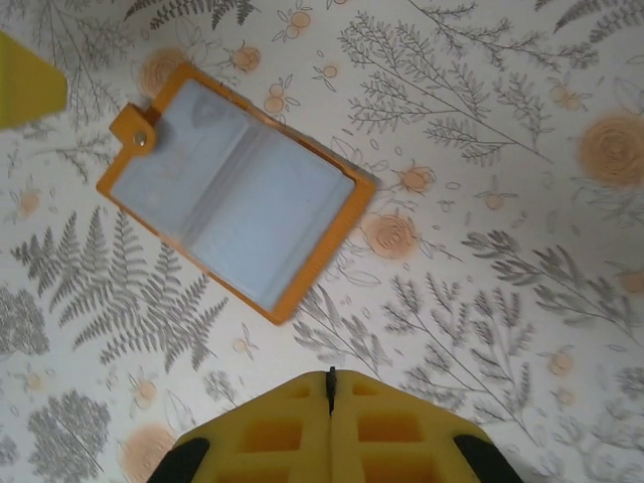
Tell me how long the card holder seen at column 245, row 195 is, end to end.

0.163 m

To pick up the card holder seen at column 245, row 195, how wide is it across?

0.102 m

